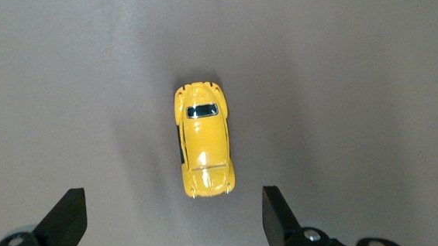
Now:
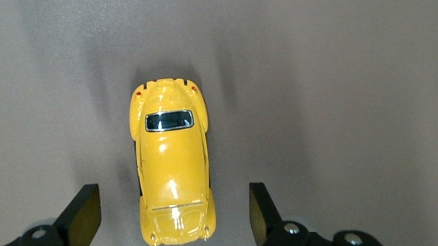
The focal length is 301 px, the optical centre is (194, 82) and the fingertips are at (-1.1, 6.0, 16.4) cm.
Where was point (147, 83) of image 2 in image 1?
[185, 86]
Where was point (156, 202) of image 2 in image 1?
[194, 165]
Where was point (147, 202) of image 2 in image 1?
[188, 166]
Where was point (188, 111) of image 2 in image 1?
[214, 104]
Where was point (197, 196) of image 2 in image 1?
[221, 161]
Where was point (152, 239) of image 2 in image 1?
[191, 191]
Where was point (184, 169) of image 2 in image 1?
[212, 144]
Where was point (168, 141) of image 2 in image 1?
[201, 124]
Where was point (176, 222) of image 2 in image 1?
[207, 180]
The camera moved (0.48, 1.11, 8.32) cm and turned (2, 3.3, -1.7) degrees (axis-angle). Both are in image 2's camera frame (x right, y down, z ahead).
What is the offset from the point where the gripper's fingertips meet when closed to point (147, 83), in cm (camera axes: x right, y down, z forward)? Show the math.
Same point in image 1: (185, 86)
Lens distortion: small
Corrected for the turn = (185, 86) rotated by (-2, -3.3, 1.7) degrees = (167, 96)
Parallax in x = 167 - 147 = 20 px
Pixels from centre = 167 - 194 = -27 px
Depth = (focal length * move right - pixels from centre * move ahead) / parallax = (301 * 0.48 - (-27) * 8.32) / 20 = (144.48 - (-224.64)) / 20 = 369.12 / 20 = 18.5 cm
Right of the camera = (x - centre x) * depth / focal length = (147 - 194) * 18.5 / 301 = -2.9 cm
Down from the camera = (y - centre y) * depth / focal length = (83 - 82) * 18.5 / 301 = 0.1 cm
Offset = (right, down, depth) - fingertips = (-2.9, 0.1, 18.5) - (-1.1, 6.0, 16.4) = (-1.8, -5.9, 2.1) cm
Between the fingers? no
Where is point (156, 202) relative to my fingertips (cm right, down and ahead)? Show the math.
Same point in image 1: (194, 165)
Lens distortion: small
Corrected for the turn = (194, 165) rotated by (-2, -3.3, 1.7) degrees = (174, 176)
Parallax in y = 176 - 202 = -26 px
Pixels from centre = 176 - 82 = 94 px
Depth = (focal length * move down - pixels from centre * move ahead) / parallax = (301 * 1.11 - 94 * 8.32) / (-26) = (334.11 - 782.08) / (-26) = -447.97 / (-26) = 17.2 cm
Right of the camera = (x - centre x) * depth / focal length = (156 - 194) * 17.2 / 301 = -2.2 cm
Down from the camera = (y - centre y) * depth / focal length = (202 - 82) * 17.2 / 301 = 6.9 cm
Offset = (right, down, depth) - fingertips = (-2.2, 6.9, 17.2) - (-1.1, 6.0, 16.4) = (-1.1, 0.9, 0.8) cm
Between the fingers? maybe
